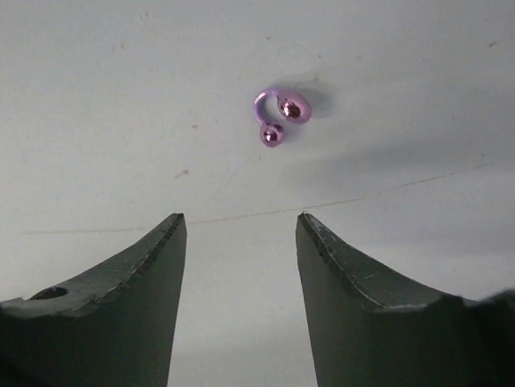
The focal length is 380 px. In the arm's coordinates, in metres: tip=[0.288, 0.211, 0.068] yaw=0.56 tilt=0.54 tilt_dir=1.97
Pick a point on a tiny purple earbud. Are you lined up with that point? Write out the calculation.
Tiny purple earbud: pixel (296, 107)
Where the gripper would land: (230, 172)
Offset right in the image ≈ 0.032 m
Offset up in the image ≈ 0.034 m
Image right, in the arm's axes = (cos(yaw), sin(yaw)) = (cos(0.56), sin(0.56)) = (0.847, 0.531)
Image up, in the arm's axes = (-sin(yaw), cos(yaw)) = (-0.531, 0.847)
Move = offset right × image right + offset up × image up = 0.032 × (0.847, 0.531) + 0.034 × (-0.531, 0.847) = (0.009, 0.046) m
New position = tip + move = (0.288, 0.211) + (0.009, 0.046) = (0.297, 0.257) m
Distance to move = √(0.009² + 0.046²) = 0.047 m
Lined up (within 0.02 m)? 0.047 ≥ 0.02, so no
